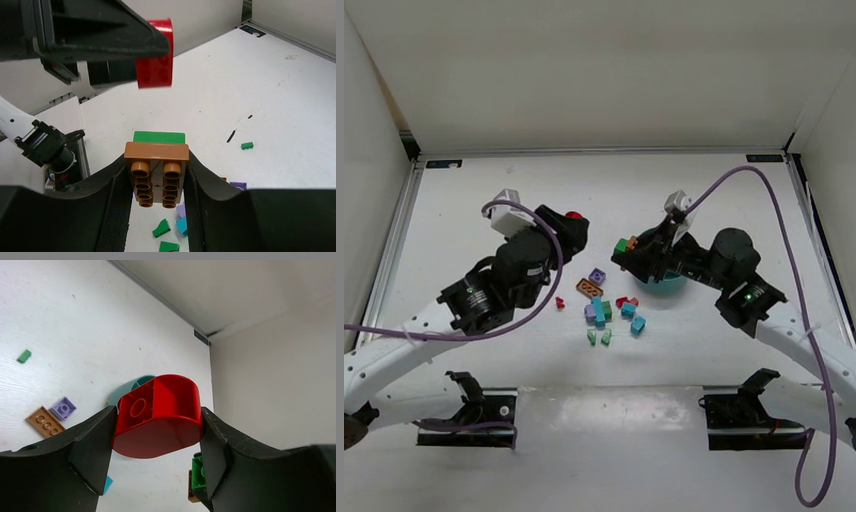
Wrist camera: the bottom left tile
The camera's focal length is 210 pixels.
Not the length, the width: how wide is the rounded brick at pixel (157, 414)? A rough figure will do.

approximately 5 cm

